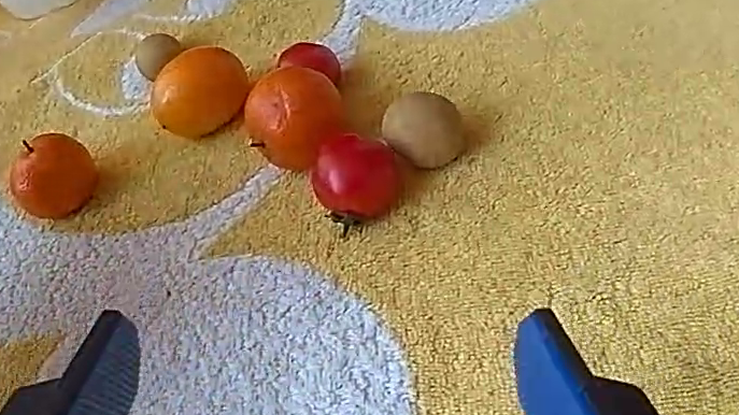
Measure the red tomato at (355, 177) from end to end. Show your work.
True size ≈ 3.1 cm
Edges: (341, 133), (370, 219)
Apparent size = √((370 − 341)² + (219 − 133)²) = 91 px
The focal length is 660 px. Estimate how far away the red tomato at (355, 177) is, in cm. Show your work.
Depth = focal length × true size / apparent size = 660 × 3.1 / 91 = 22.5 cm
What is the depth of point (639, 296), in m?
0.173
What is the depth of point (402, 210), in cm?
22.8
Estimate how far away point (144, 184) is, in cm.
28.7
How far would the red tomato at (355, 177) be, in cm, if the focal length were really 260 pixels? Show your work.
Depth = focal length × true size / apparent size = 260 × 3.1 / 91 = 8.9 cm
